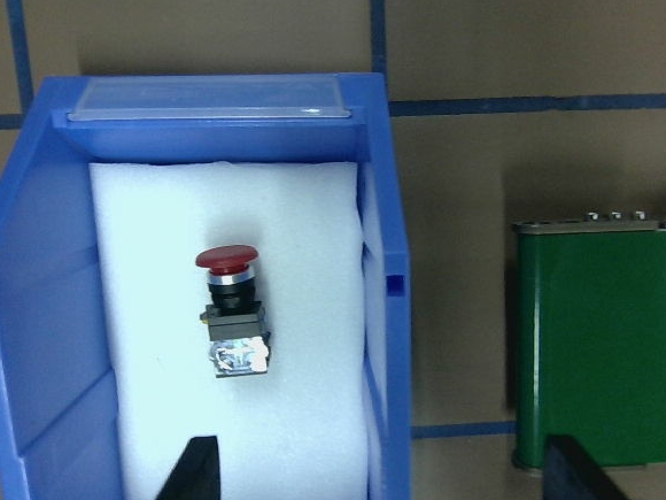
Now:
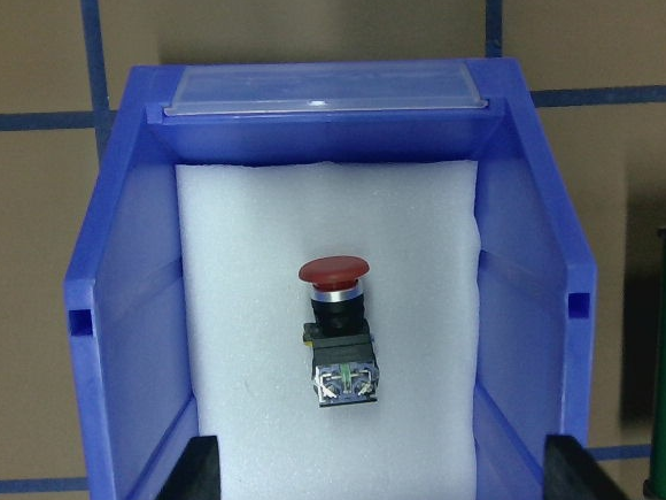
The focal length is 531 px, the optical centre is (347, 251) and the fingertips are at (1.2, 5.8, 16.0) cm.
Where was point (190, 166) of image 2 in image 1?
[101, 164]
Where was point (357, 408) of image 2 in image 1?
[254, 380]
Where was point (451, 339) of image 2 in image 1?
[340, 320]
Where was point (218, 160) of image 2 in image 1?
[126, 159]
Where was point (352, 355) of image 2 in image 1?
[243, 332]
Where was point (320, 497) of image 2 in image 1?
[228, 461]
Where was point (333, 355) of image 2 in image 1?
[226, 332]
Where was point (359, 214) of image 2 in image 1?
[254, 208]
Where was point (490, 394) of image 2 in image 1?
[372, 369]
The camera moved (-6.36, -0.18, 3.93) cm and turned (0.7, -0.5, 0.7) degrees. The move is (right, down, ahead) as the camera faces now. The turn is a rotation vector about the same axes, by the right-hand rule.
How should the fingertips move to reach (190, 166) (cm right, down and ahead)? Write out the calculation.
Same point in image 1: (101, 164)
Lens distortion: small
Without the rotation = (101, 164) rotated by (-0.7, 0.5, -0.7) degrees = (106, 174)
Disparity in x = 106 - 190 = -84 px
Pixels from centre = 106 - 347 = -241 px
Depth = (focal length * move right - pixels from centre * move ahead) / disparity = (531 * (-6.36) - (-241) * 3.93) / (-84) = (-3377.16 - (-947.13)) / (-84) = -2430.03 / (-84) = 28.9 cm
Right of the camera = (x - centre x) * depth / focal length = (190 - 347) * 28.9 / 531 = -8.5 cm
Down from the camera = (y - centre y) * depth / focal length = (166 - 251) * 28.9 / 531 = -4.6 cm
Offset = (right, down, depth) - fingertips = (-8.5, -4.6, 28.9) - (1.2, 5.8, 16.0) = (-9.7, -10.4, 12.9) cm
Would the fingertips close on that exact spot? no
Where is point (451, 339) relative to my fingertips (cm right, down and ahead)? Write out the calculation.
Same point in image 1: (340, 320)
Lens distortion: small
Without the rotation = (340, 320) rotated by (-0.7, 0.5, -0.7) degrees = (346, 327)
Disparity in x = 346 - 451 = -105 px
Pixels from centre = 346 - 347 = -1 px
Depth = (focal length * move right - pixels from centre * move ahead) / disparity = (531 * (-6.36) - (-1) * 3.93) / (-105) = (-3377.16 - (-3.93)) / (-105) = -3373.23 / (-105) = 32.1 cm
Right of the camera = (x - centre x) * depth / focal length = (451 - 347) * 32.1 / 531 = 6.3 cm
Down from the camera = (y - centre y) * depth / focal length = (339 - 251) * 32.1 / 531 = 5.3 cm
Offset = (right, down, depth) - fingertips = (6.3, 5.3, 32.1) - (1.2, 5.8, 16.0) = (5.1, -0.5, 16.1) cm
Would the fingertips close on that exact spot? no
